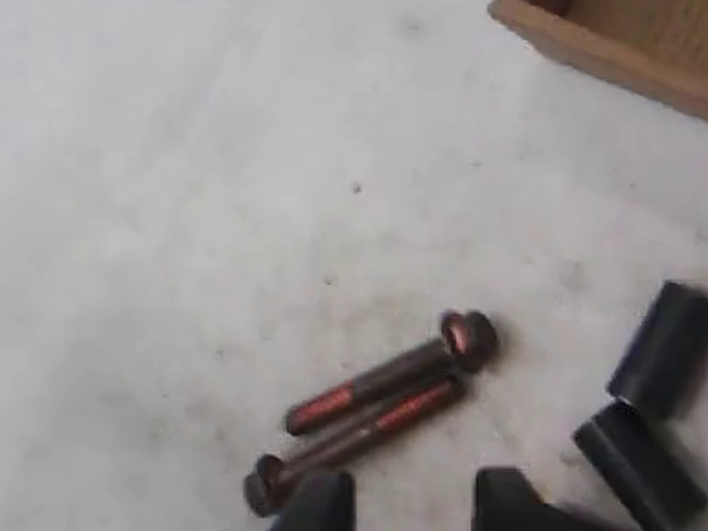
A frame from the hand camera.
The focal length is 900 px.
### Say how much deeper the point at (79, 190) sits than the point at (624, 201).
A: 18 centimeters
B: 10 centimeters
B

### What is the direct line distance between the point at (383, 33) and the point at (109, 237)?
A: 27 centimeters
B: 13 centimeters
B

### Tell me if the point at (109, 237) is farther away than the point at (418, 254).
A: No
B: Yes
B

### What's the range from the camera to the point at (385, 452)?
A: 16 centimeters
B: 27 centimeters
B

